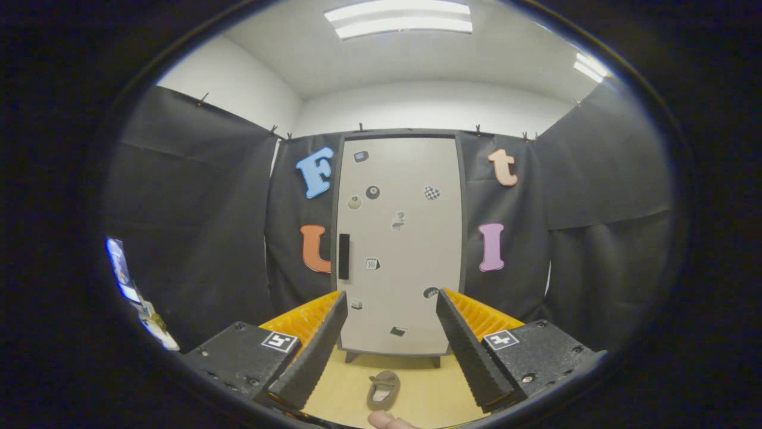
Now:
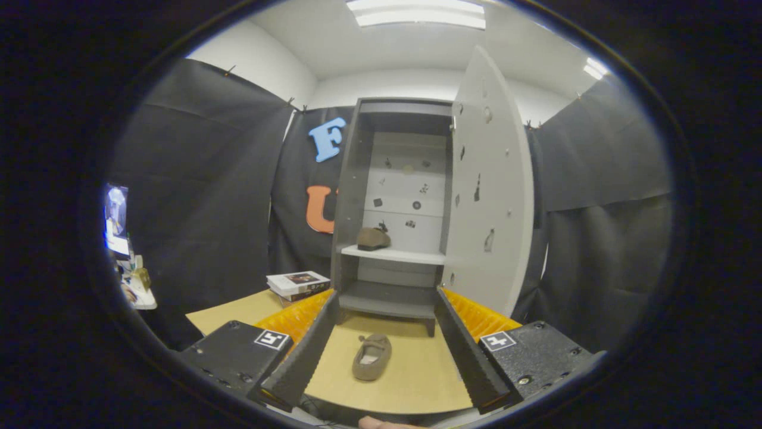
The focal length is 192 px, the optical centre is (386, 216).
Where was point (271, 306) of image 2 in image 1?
hidden
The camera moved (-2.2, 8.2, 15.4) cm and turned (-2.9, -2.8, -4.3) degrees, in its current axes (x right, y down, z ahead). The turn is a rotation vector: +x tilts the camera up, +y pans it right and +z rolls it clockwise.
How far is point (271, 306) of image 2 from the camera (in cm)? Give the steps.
Match in image 1: hidden, so can't triangulate
Depth by eye: about 40.9 cm
